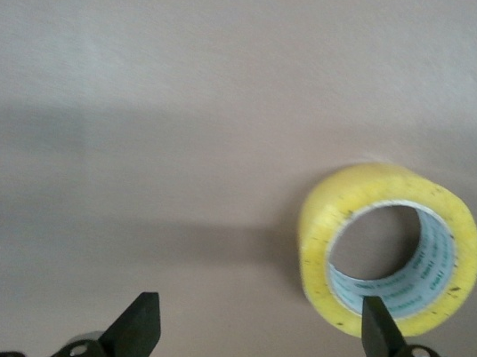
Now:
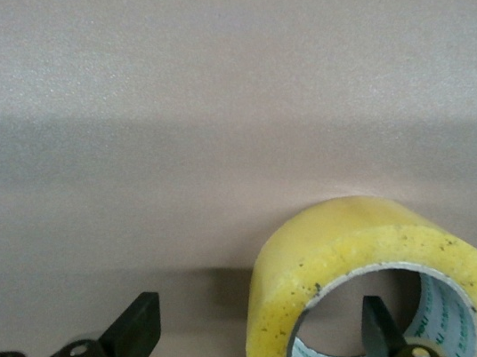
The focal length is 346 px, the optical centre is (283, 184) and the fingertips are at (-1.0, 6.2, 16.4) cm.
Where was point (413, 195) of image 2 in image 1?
[419, 164]
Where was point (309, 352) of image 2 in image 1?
[336, 272]
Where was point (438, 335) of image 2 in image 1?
[430, 262]
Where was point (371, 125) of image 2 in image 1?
[392, 112]
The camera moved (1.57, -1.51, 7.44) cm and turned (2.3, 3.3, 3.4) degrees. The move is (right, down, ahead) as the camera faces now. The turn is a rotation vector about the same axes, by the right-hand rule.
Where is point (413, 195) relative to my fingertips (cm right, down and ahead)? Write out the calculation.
Same point in image 1: (419, 164)
Lens distortion: small
Without the rotation = (419, 164) rotated by (-2.3, -3.3, -3.4) degrees = (395, 171)
Shift in y = 171 - 195 = -24 px
Pixels from centre = 171 - 184 = -13 px
Depth = (focal length * move down - pixels from centre * move ahead) / shift = (346 * (-1.51) - (-13) * 7.44) / (-24) = (-522.46 - (-96.72)) / (-24) = -425.74 / (-24) = 17.7 cm
Right of the camera = (x - centre x) * depth / focal length = (413 - 283) * 17.7 / 346 = 6.7 cm
Down from the camera = (y - centre y) * depth / focal length = (195 - 184) * 17.7 / 346 = 0.6 cm
From the fingertips = (right, down, depth) - fingertips = (6.7, 0.6, 17.7) - (-1.0, 6.2, 16.4) = (7.7, -5.6, 1.3) cm
Would the fingertips close on that exact spot? no
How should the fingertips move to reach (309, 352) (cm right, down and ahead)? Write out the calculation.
Same point in image 1: (336, 272)
Lens distortion: small
Without the rotation = (336, 272) rotated by (-2.3, -3.3, -3.4) degrees = (322, 283)
Shift in y = 283 - 352 = -69 px
Pixels from centre = 283 - 184 = 99 px
Depth = (focal length * move down - pixels from centre * move ahead) / shift = (346 * (-1.51) - 99 * 7.44) / (-69) = (-522.46 - 736.56) / (-69) = -1259.02 / (-69) = 18.2 cm
Right of the camera = (x - centre x) * depth / focal length = (309 - 283) * 18.2 / 346 = 1.4 cm
Down from the camera = (y - centre y) * depth / focal length = (352 - 184) * 18.2 / 346 = 8.8 cm
From the fingertips = (right, down, depth) - fingertips = (1.4, 8.8, 18.2) - (-1.0, 6.2, 16.4) = (2.4, 2.6, 1.8) cm
Would the fingertips close on that exact spot? no
